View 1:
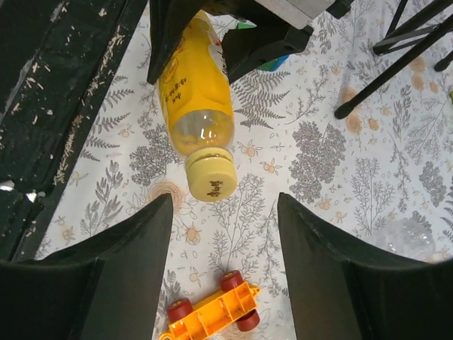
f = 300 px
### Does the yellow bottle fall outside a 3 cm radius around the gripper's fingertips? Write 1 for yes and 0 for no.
1

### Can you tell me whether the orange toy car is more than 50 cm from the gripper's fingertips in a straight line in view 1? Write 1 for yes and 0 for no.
0

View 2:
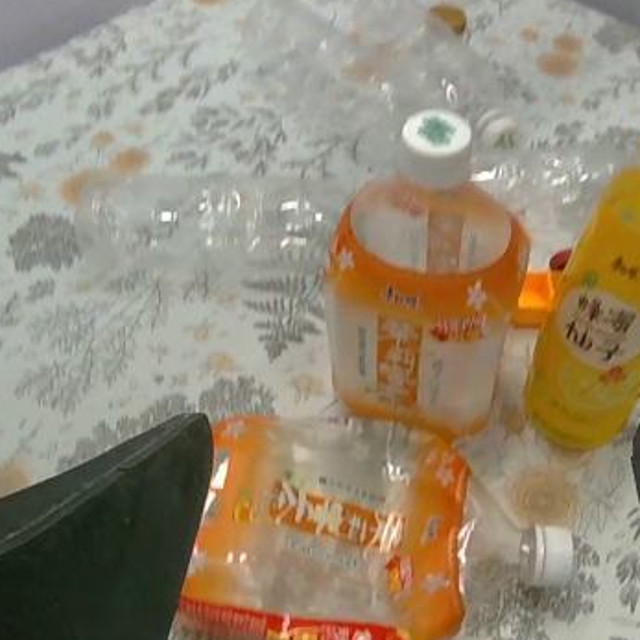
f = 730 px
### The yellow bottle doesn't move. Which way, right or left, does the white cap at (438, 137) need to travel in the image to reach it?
Right

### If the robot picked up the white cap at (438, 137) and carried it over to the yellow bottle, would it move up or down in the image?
Down

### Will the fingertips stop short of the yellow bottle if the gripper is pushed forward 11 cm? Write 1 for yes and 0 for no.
1

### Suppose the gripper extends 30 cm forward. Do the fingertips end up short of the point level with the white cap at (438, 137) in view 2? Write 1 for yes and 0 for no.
0

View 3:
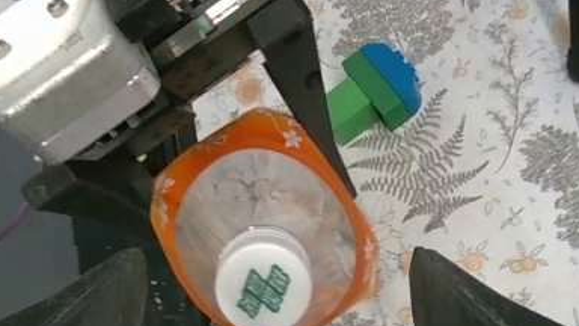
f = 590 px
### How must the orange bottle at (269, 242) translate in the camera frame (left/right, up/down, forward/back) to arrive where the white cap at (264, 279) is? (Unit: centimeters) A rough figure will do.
Left: 0 cm, down: 1 cm, back: 0 cm

